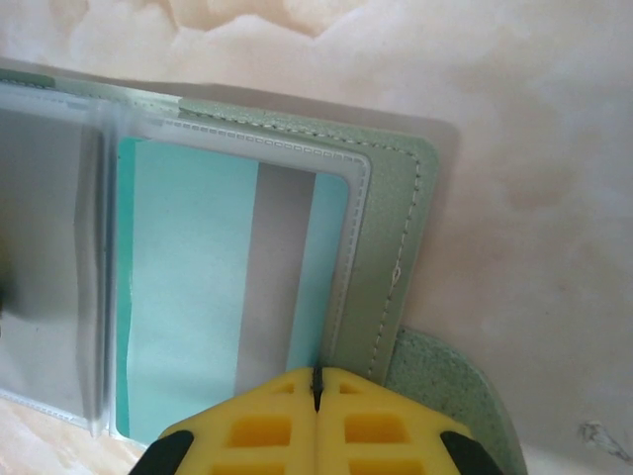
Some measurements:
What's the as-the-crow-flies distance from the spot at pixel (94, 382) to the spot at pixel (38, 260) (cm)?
~3.9 centimetres.
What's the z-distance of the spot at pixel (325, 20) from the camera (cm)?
~8.1 centimetres.
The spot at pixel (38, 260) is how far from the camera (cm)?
~10.7 centimetres.
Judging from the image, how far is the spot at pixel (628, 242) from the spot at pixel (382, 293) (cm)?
~4.8 centimetres.
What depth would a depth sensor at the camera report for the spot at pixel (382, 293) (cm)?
~8.6 centimetres.
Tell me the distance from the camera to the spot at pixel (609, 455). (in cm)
~8.2 centimetres.
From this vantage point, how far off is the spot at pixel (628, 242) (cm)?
~7.3 centimetres.
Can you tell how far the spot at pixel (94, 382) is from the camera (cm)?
~11.3 centimetres.
